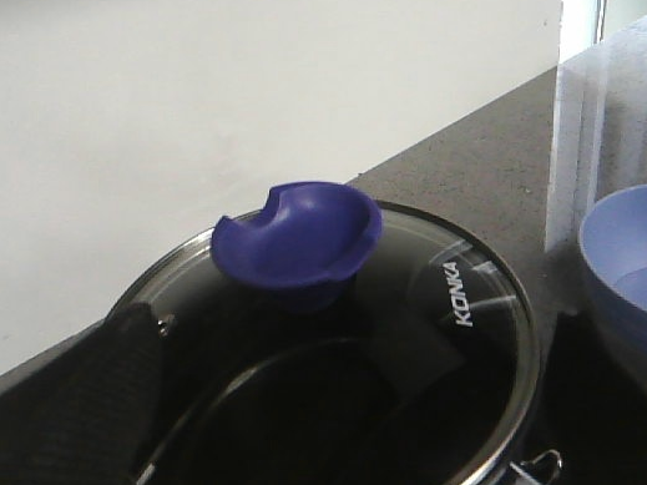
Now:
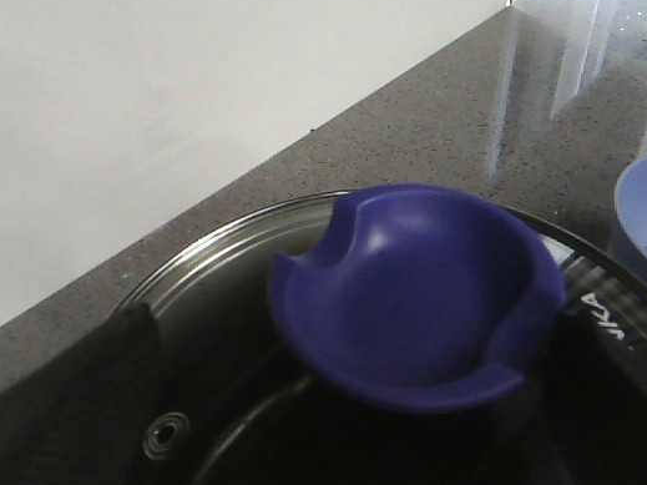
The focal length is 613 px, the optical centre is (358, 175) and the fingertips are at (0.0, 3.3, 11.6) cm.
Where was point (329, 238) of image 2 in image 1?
[264, 209]
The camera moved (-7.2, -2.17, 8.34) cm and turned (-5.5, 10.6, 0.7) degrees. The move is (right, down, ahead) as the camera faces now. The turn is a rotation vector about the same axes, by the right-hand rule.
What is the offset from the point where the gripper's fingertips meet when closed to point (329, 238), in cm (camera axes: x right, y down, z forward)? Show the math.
In image 1: (264, 209)
Lens distortion: small
With the camera's turn undone = (264, 209) rotated by (5.5, -10.6, -0.7) degrees = (143, 152)
Disparity in x = 143 - 329 = -186 px
Pixels from centre = 143 - 358 = -215 px
Depth = (focal length * move right - pixels from centre * move ahead) / disparity = (613 * (-7.2) - (-215) * 8.34) / (-186) = (-4413.6 - (-1793.1)) / (-186) = -2620.5 / (-186) = 14.1 cm
Right of the camera = (x - centre x) * depth / focal length = (329 - 358) * 14.1 / 613 = -0.7 cm
Down from the camera = (y - centre y) * depth / focal length = (238 - 175) * 14.1 / 613 = 1.4 cm
From the fingertips = (right, down, depth) - fingertips = (-0.7, 1.4, 14.1) - (0.0, 3.3, 11.6) = (-0.7, -1.9, 2.5) cm
If I closed now, would that point be between the fingertips? no
